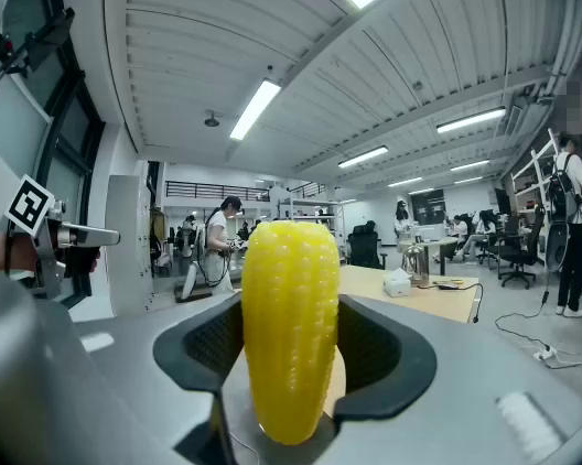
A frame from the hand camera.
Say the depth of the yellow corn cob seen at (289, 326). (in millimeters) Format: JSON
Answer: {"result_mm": 76}
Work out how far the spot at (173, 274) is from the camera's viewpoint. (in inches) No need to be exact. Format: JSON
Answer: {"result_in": 121}
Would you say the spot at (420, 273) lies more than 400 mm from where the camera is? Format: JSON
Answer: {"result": true}
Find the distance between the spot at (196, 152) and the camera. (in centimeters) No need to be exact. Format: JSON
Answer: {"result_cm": 306}
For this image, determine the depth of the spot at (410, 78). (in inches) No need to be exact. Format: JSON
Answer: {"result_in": 51}
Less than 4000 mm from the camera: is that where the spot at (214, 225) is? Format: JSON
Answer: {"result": true}
